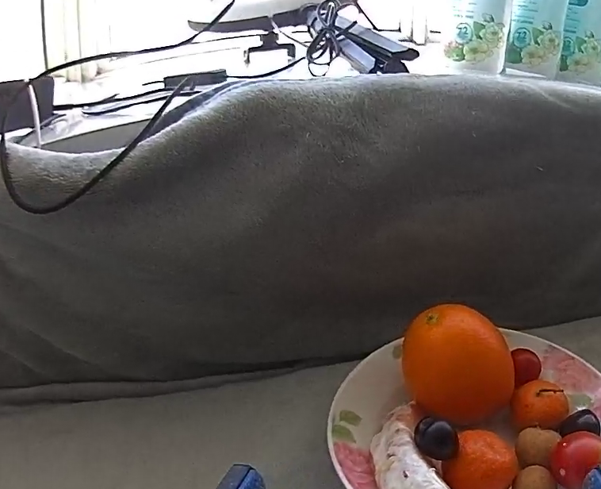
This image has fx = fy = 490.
1. Let me know the depth of point column 139, row 102.
0.353 m.
2. Along the viewing direction, how far away is point column 499, row 310?
0.348 m.
3. How far would I have to move to get from point column 151, row 310 to point column 499, row 310 in a straight line?
0.254 m.
4. What's the camera's distance to point column 289, row 456?
0.274 m.
5. Who's farther from the camera here, point column 565, row 31 or point column 579, row 227?
Point column 565, row 31.
6. What distance is there between point column 579, row 227 and point column 289, row 456?
0.262 m.
7. Point column 505, row 292 is how far from the camera?
0.342 m.
